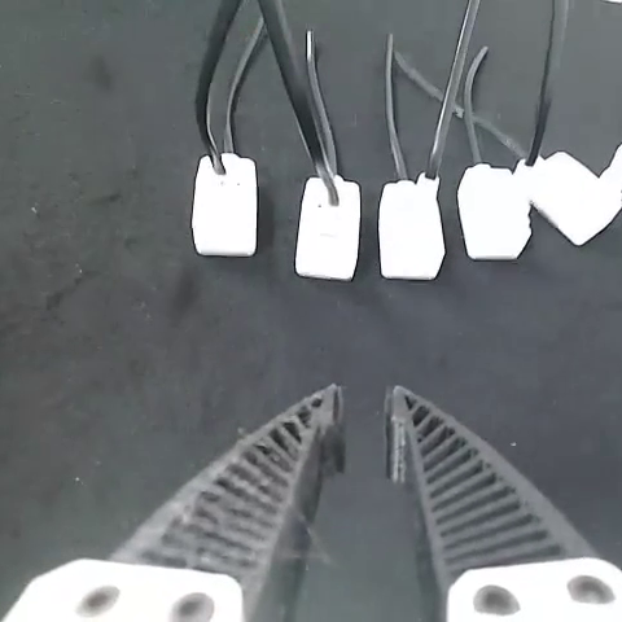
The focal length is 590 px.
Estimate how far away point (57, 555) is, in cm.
22.5
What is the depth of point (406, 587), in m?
0.238
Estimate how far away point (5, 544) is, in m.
0.224
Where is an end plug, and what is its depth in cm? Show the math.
Pixel: (574, 195)
Opposite edges: (582, 163), (591, 239)
Span in the image = sqrt((591 - 582)**2 + (239 - 163)**2) = 77 px
True span ~ 4.3 cm
Distance from the camera = focal length * true span / span in the image = 590 * 4.3 / 77 = 32.9 cm
